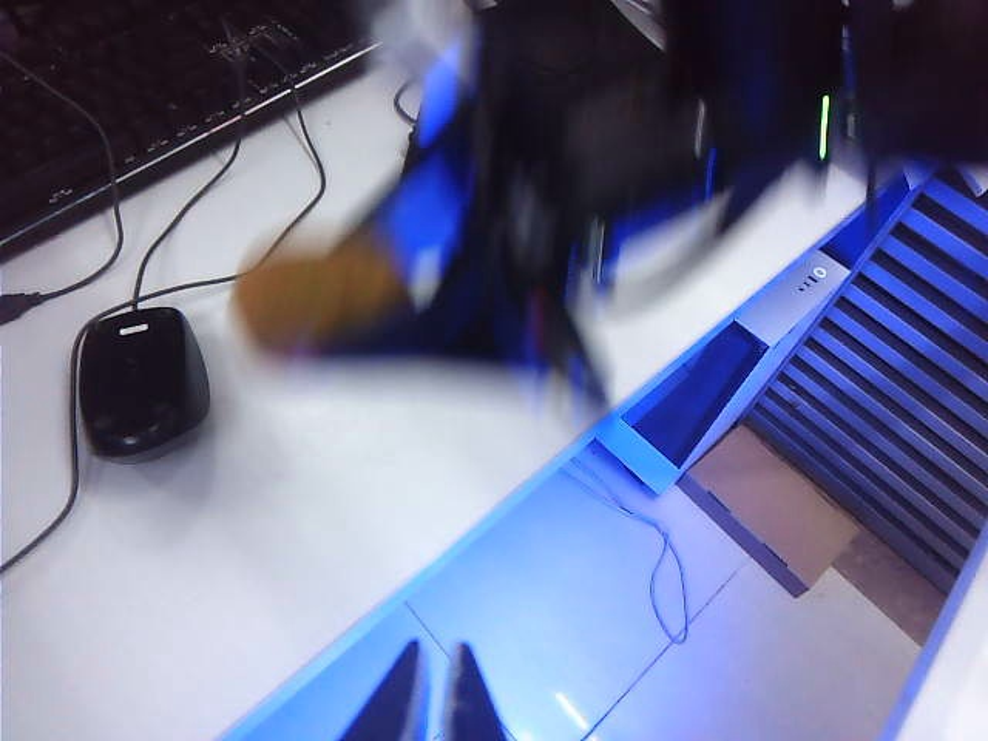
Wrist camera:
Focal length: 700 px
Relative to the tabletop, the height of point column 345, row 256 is 17 cm.
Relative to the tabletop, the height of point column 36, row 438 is 0 cm.
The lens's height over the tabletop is 36 cm.
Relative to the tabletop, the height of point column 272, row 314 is 16 cm.
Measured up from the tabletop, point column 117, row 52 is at 5 cm.
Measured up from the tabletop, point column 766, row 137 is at 23 cm.
